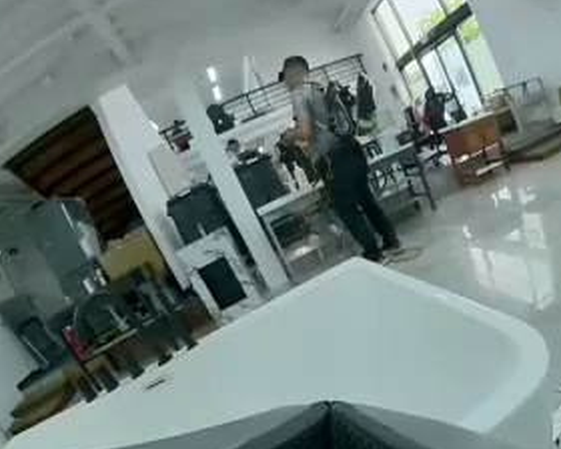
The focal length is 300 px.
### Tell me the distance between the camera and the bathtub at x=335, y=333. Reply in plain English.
0.84 metres.

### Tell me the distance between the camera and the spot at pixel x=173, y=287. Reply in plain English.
Depth: 3.43 metres.

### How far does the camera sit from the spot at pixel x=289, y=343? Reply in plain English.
The depth is 0.85 metres.

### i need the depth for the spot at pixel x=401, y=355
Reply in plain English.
About 0.64 metres.

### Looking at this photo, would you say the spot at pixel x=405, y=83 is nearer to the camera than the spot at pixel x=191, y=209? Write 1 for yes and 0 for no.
0

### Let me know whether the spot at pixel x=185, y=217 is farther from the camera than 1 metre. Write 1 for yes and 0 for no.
1

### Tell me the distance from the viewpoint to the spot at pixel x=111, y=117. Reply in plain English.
I'd estimate 3.22 metres.

